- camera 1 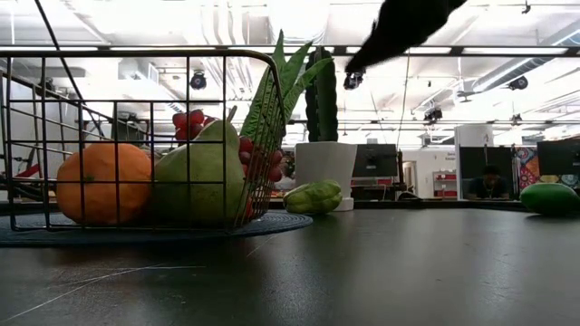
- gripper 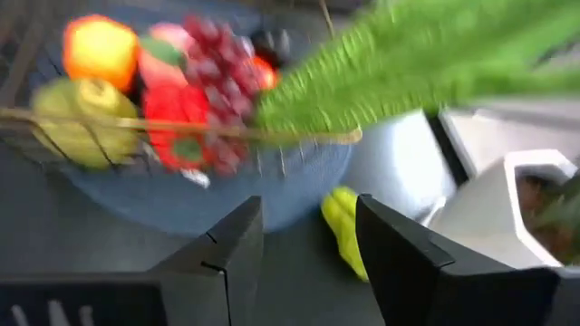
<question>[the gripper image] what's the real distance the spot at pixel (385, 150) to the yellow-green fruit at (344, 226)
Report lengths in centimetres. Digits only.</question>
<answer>18.3</answer>
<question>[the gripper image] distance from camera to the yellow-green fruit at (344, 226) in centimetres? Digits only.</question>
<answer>29.4</answer>
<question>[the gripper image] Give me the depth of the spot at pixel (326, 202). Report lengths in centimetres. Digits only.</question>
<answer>31.8</answer>
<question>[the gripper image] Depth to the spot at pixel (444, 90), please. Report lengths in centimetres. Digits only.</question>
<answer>16.7</answer>
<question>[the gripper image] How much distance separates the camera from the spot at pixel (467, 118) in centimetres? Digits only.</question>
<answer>54.1</answer>
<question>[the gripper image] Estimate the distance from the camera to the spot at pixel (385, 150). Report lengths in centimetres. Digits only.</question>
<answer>43.2</answer>
